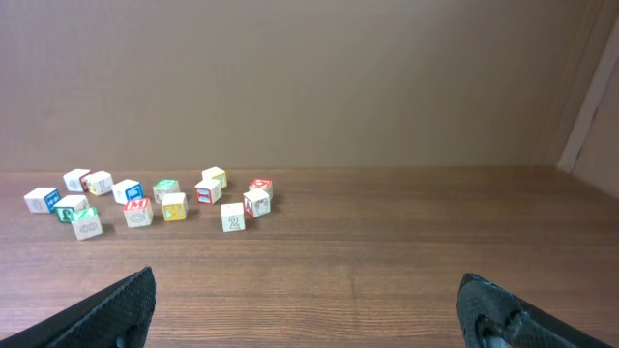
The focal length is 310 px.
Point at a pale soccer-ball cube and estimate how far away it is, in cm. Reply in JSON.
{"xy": [233, 218], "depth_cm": 43.2}
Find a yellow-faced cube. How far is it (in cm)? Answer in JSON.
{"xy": [175, 199], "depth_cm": 46.2}
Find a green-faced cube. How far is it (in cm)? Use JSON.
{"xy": [73, 202], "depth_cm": 45.6}
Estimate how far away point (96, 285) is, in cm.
34.5
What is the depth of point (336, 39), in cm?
53.9
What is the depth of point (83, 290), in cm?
33.9
